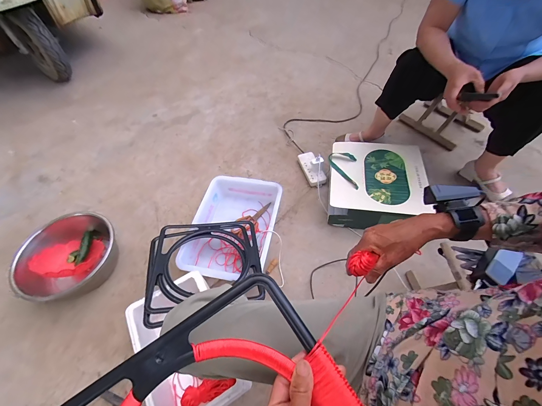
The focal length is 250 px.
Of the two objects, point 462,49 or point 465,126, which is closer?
point 462,49

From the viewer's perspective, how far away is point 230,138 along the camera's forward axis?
4.542 ft

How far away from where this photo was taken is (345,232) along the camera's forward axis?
3.135 ft

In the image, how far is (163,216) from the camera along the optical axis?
1.04 metres

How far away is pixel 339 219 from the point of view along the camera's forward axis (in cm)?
93.1

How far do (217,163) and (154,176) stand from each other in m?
0.31

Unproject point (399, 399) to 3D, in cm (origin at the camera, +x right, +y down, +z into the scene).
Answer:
(14.5, 22.1, 27.8)

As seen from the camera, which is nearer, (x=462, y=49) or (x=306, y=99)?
(x=462, y=49)

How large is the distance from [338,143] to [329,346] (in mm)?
895

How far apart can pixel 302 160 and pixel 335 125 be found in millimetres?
355

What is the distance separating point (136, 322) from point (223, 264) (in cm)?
32.7

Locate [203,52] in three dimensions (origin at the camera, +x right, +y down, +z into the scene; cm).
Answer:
(-51.5, -115.5, 189.5)

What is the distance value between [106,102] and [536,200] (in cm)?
194.3

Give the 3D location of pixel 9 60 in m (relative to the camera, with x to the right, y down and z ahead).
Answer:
(-1.921, -1.052, 1.816)

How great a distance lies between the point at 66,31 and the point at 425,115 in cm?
272.2

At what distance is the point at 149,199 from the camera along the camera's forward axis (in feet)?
3.68

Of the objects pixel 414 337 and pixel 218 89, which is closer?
pixel 414 337

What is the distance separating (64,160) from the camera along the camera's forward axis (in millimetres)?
1286

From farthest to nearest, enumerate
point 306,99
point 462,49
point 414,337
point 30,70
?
point 30,70 → point 306,99 → point 462,49 → point 414,337

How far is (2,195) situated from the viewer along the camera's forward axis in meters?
1.15

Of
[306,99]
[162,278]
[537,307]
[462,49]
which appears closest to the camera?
[537,307]

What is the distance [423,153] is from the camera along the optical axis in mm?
1181

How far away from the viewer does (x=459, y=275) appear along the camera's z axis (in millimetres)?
631
